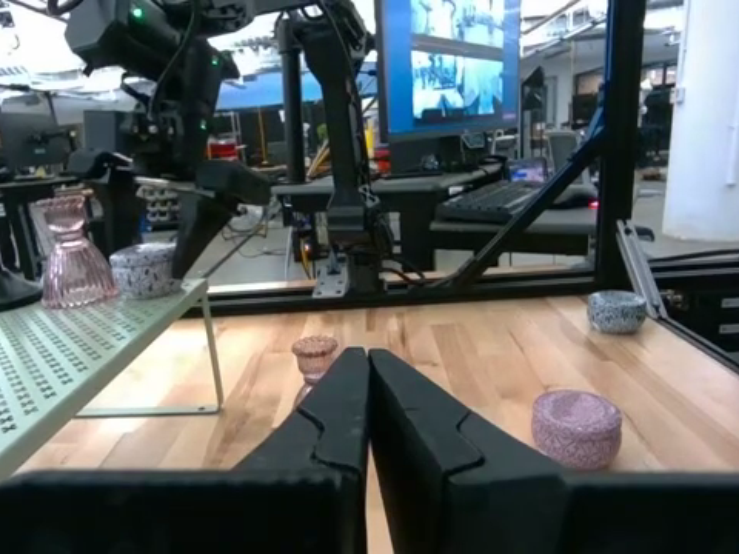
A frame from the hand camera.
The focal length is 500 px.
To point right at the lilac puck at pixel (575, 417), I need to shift 18.2 centimetres to the right and 17.1 centimetres down.
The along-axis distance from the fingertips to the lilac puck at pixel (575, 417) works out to 22.4 centimetres.
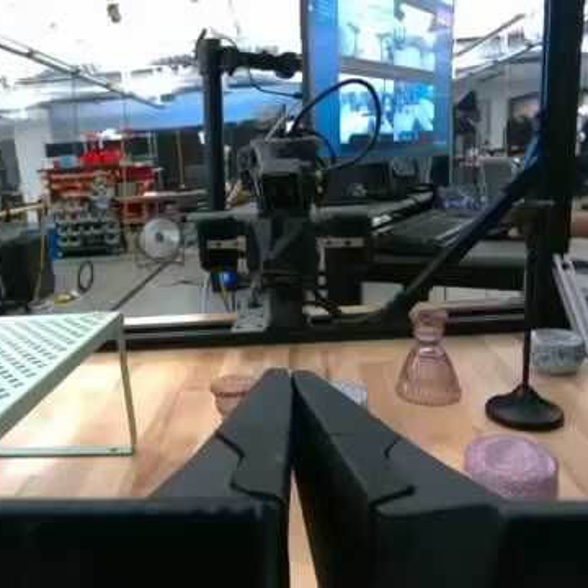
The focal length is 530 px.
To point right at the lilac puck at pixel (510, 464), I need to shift 18.3 centimetres to the right and 18.6 centimetres down.
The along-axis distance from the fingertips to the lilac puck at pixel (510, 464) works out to 21.9 centimetres.
